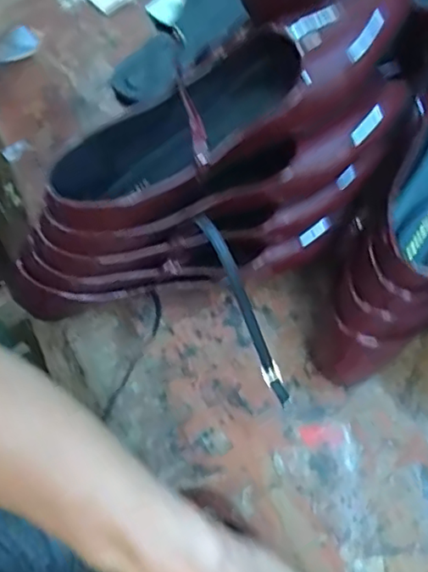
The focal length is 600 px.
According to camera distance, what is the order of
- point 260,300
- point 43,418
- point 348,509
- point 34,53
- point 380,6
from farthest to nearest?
point 34,53, point 260,300, point 348,509, point 380,6, point 43,418

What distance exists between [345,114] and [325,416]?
22.6 cm

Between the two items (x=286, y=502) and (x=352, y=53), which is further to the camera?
(x=286, y=502)

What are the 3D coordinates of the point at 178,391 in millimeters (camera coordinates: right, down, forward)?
(-28, 84, 471)

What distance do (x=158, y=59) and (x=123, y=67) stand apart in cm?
3.5

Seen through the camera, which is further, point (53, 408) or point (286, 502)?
point (286, 502)

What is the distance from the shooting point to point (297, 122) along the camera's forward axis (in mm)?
381

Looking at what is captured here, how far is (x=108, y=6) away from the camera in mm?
632

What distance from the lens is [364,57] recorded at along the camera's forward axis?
38.1 centimetres

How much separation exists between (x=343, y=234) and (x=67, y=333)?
0.241 metres

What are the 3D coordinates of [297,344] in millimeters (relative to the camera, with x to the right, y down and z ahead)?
(68, 48, 488)

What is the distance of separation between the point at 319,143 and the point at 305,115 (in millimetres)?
25

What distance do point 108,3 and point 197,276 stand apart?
1.132 feet

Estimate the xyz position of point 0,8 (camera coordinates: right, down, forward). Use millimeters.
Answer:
(-170, -221, 482)

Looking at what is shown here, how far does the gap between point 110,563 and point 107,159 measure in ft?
0.840

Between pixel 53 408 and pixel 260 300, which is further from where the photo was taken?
pixel 260 300

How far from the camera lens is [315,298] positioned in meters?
0.502

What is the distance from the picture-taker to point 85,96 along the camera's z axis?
1.953 feet

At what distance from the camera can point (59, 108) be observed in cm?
59.0

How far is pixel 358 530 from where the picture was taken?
1.430 feet

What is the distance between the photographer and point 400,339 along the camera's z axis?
43.7 cm

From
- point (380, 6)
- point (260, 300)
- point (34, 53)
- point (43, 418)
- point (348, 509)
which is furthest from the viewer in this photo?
point (34, 53)

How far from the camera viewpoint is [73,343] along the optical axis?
0.500m
